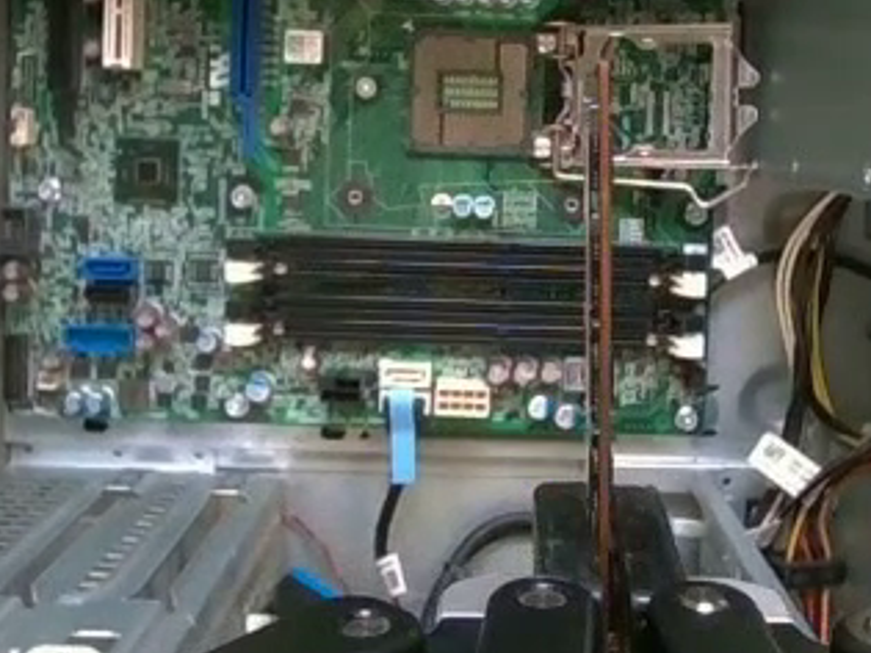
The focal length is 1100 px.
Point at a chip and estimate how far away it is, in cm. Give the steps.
Pixel: (468, 78)
Endpoints: (469, 154), (472, 35)
Apparent size = √((472 - 469)² + (154 - 35)²) = 119 px
Actual size ≈ 4.1 cm
Distance = focal length · actual size / apparent size = 1100 · 4.1 / 119 = 37.9 cm
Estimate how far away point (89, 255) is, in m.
0.370
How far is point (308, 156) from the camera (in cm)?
37.7
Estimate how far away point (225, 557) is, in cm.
32.0
